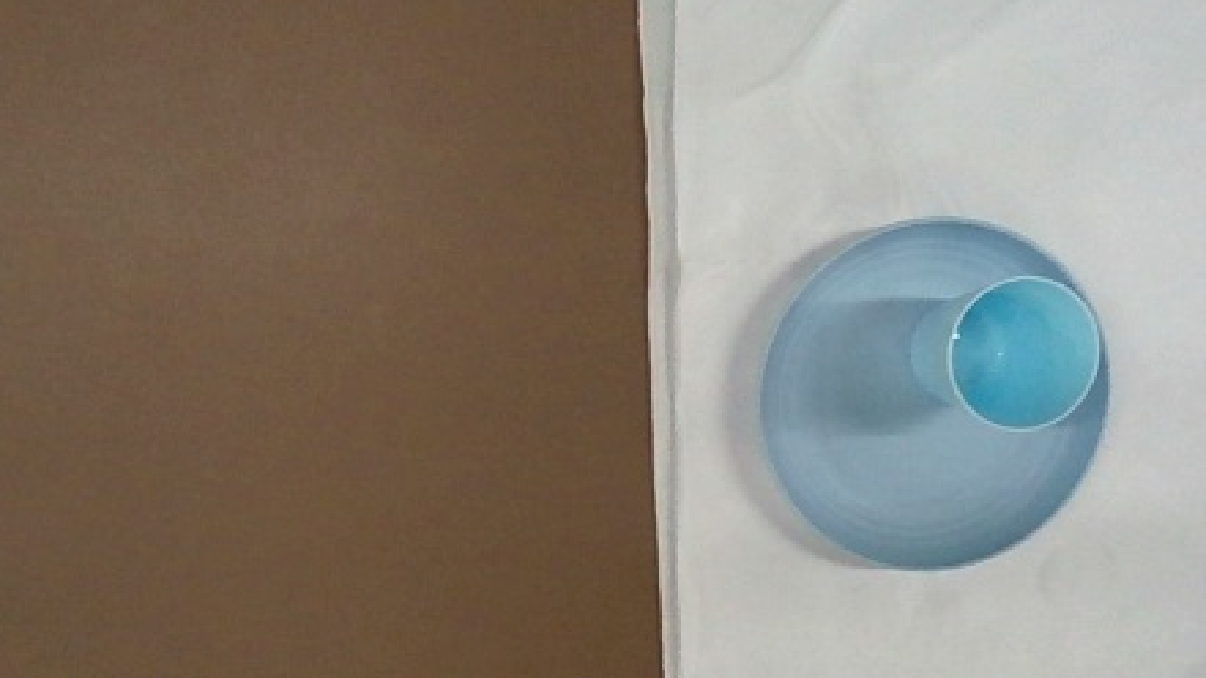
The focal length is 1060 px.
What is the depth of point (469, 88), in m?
0.584
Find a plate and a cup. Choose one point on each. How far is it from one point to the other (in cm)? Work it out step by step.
Plate: pixel (898, 477), depth ≈ 61.4 cm
Cup: pixel (1007, 354), depth ≈ 57.9 cm
Difference across the image ≈ 8.4 cm
Depth difference = 61.4 − 57.9 = 3.5 cm
Total distance = √(difference across the image² + depth difference²) = √(8.4² + 3.5²) = 9.1 cm
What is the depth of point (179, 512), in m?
0.624
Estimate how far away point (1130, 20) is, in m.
0.576
